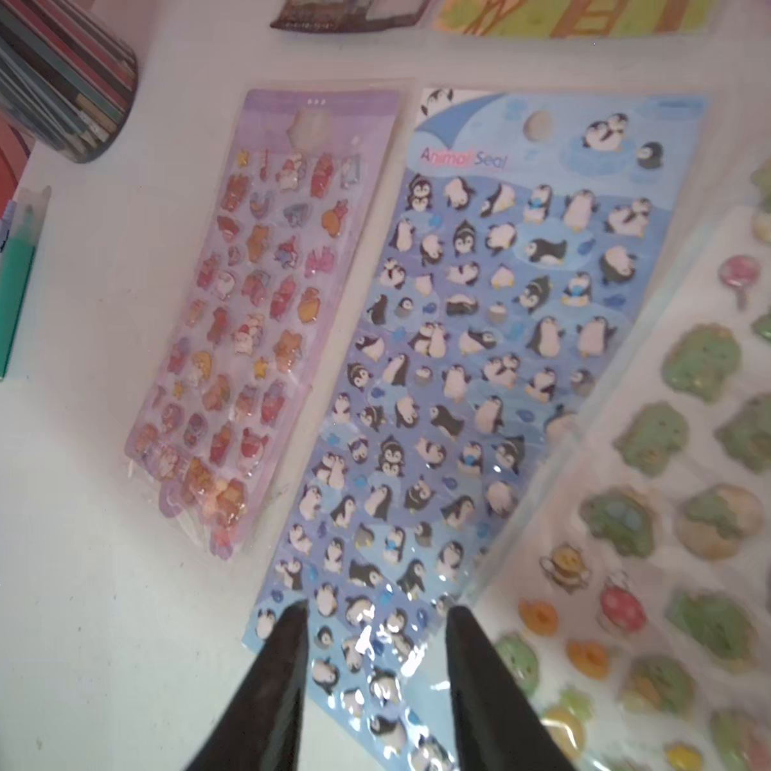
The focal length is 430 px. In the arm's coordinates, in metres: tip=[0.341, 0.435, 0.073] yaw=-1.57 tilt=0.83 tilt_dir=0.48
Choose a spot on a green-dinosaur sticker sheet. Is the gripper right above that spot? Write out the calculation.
Green-dinosaur sticker sheet: at (743, 603)
Spot straight below the gripper: (454, 588)
Gap right in the picture ≈ 0.077 m
Gap up in the picture ≈ 0.003 m
Picture right, in the arm's axes = (cos(yaw), sin(yaw)) = (cos(-1.57), sin(-1.57)) = (0.001, -1.000)
Picture up, in the arm's axes = (-sin(yaw), cos(yaw)) = (1.000, 0.001)
Move = gap right * picture right + gap up * picture up = 0.077 * (0.001, -1.000) + 0.003 * (1.000, 0.001) = (0.003, -0.077) m
Target = tip + move = (0.341, 0.435) + (0.003, -0.077) = (0.344, 0.358) m
Length of the move = sqrt(0.003^2 + (-0.077)^2) = 0.077 m
Lined up (within 0.02 m)? 0.077 >= 0.02, so no
